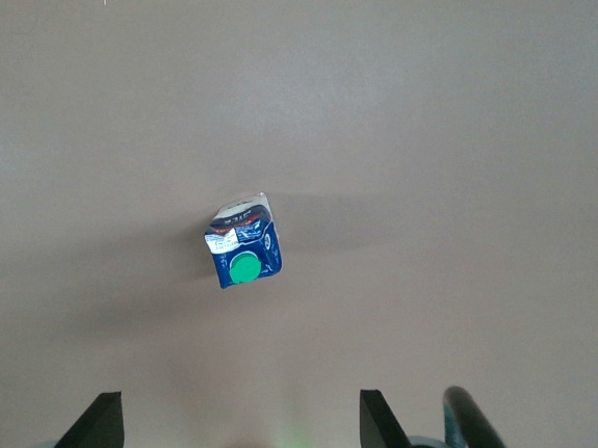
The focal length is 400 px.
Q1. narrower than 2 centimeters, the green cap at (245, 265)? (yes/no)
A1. no

